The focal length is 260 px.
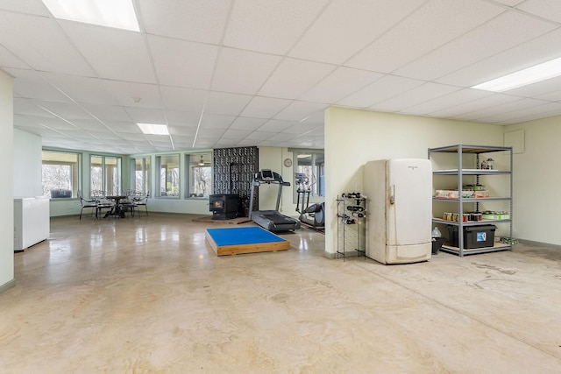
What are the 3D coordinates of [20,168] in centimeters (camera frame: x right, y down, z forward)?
(-619, -44, 613)

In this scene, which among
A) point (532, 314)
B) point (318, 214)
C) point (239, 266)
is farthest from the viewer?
point (318, 214)

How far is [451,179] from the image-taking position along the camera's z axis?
17.7ft

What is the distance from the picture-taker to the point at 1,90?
115 inches

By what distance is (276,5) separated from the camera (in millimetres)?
1890

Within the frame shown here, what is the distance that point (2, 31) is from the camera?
2.19 meters

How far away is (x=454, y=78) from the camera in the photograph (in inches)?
126

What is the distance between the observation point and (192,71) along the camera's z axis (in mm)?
2992

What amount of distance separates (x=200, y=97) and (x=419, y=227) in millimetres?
3974

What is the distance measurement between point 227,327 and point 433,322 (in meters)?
1.86

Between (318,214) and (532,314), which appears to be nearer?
(532,314)

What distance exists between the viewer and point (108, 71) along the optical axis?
9.77 feet

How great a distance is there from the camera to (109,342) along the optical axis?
2051mm

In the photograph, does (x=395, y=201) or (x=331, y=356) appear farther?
(x=395, y=201)

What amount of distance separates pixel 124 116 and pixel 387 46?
15.3 feet

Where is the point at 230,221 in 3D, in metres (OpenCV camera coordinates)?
(-1.60, 1.10, 8.31)

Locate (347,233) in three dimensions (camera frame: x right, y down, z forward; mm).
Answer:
(1181, 818, 4531)

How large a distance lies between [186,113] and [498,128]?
259 inches

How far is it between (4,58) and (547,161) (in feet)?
27.6

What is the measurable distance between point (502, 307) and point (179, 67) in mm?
4252

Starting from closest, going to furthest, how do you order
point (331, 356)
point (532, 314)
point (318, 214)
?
point (331, 356)
point (532, 314)
point (318, 214)

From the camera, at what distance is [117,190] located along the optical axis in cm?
1095

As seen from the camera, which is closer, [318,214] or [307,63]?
[307,63]
